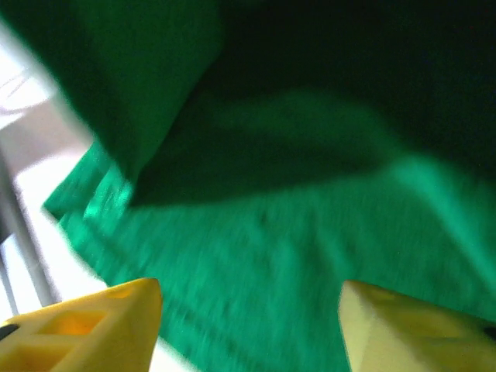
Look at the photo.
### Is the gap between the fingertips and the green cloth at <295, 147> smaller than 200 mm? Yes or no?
yes

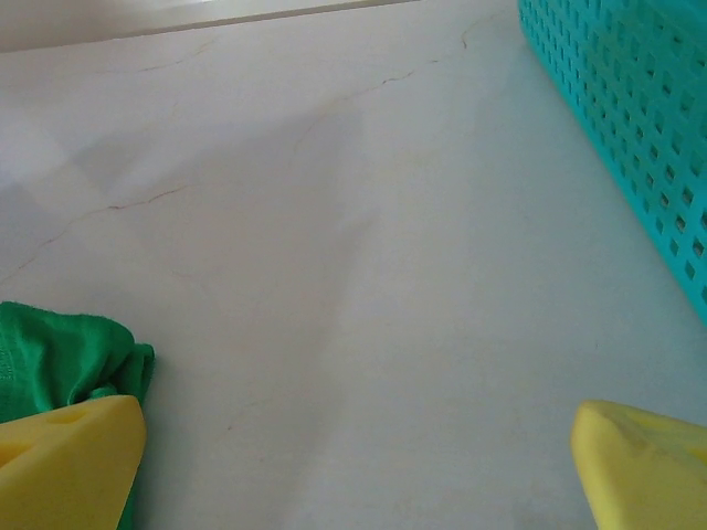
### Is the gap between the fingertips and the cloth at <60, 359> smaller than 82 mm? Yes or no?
no

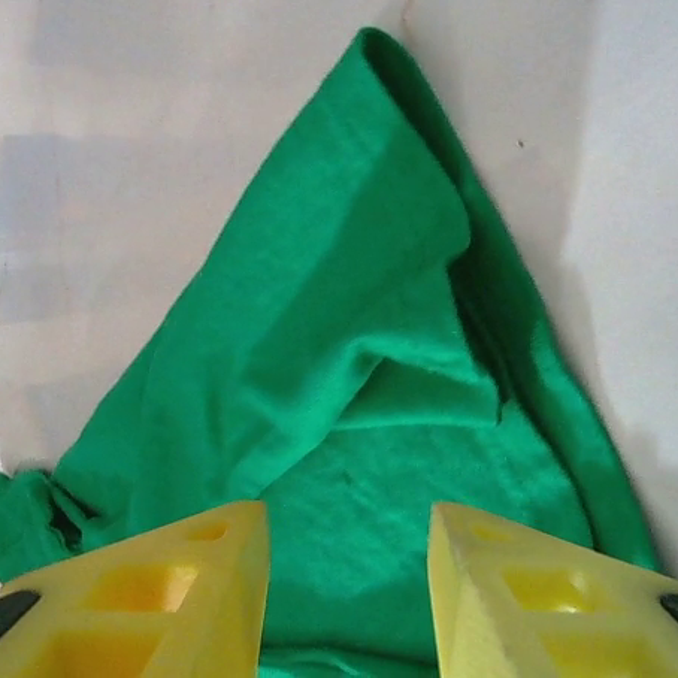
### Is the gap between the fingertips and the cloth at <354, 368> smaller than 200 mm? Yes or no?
yes

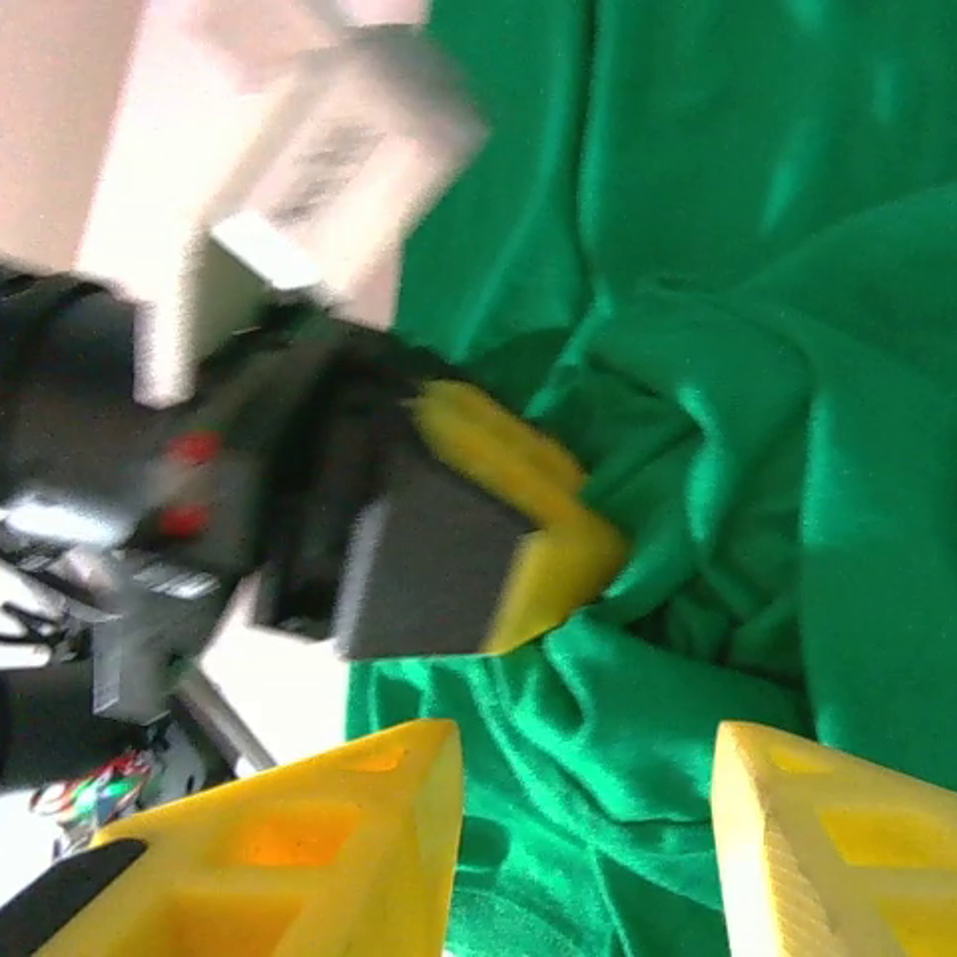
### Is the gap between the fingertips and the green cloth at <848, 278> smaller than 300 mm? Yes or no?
yes

